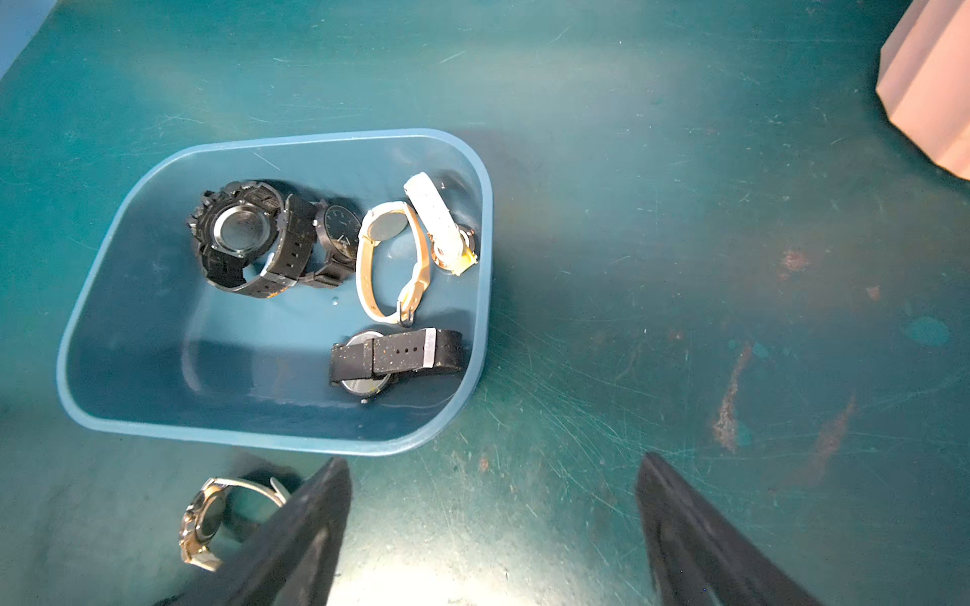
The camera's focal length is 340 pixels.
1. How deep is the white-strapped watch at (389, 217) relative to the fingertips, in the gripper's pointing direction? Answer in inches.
6.8
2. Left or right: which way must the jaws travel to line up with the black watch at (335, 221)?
left
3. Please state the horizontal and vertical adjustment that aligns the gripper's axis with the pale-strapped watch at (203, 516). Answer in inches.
6.4 left, then 4.2 down
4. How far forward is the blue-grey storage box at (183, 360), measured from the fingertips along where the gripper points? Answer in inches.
5.2
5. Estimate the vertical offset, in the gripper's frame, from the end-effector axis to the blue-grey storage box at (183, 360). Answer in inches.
2.4 down
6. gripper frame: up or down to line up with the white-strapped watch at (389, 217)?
up
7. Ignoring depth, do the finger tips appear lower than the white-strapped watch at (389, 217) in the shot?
yes
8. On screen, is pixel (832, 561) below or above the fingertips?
below
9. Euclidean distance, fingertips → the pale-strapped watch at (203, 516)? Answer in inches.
8.0
